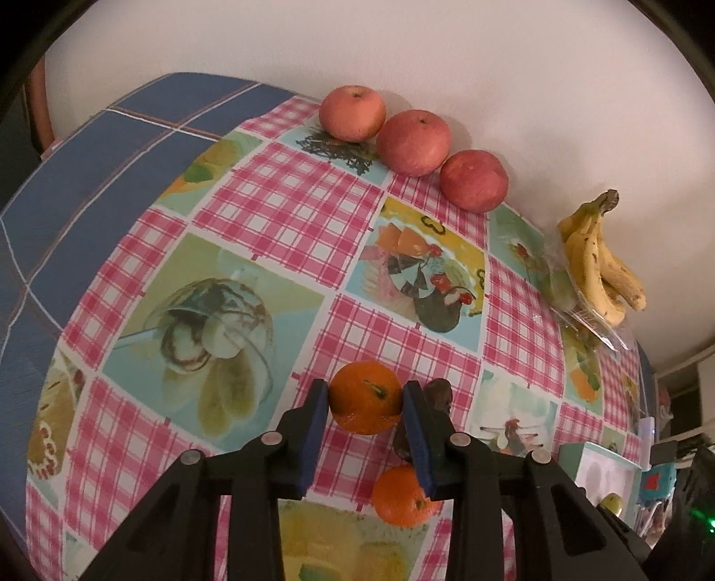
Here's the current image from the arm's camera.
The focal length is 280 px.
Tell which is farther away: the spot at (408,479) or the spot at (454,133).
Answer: the spot at (454,133)
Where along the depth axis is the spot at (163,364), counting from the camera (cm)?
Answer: approx. 12.9 centimetres
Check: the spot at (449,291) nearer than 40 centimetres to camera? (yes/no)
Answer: yes
